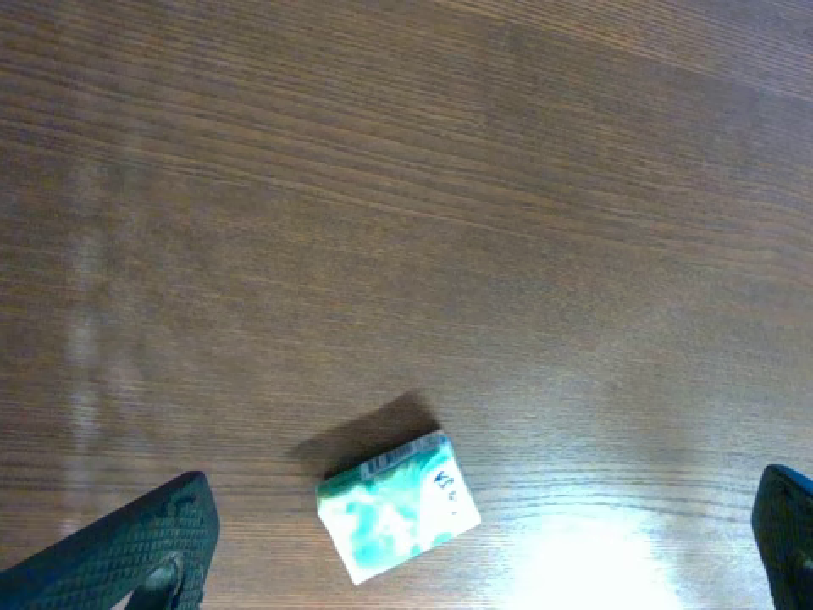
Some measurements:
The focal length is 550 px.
[request] If the end effector travels 4 inches straight along where it's pointed, does it stop short of the green tissue pack seen at [395, 502]?
[reply] yes
[request] Test item: indicate whether the green tissue pack seen at [395, 502] is located left or right of the gripper. Answer in a sentence.
[reply] For alignment with the green tissue pack seen at [395, 502], the direction of travel is left.
[request] Is moving up or moving down in the wrist cam view what aims the gripper at the green tissue pack seen at [395, 502]? Answer in a sentence.
[reply] The gripper, to aim squarely at the green tissue pack seen at [395, 502], must move in the image down.
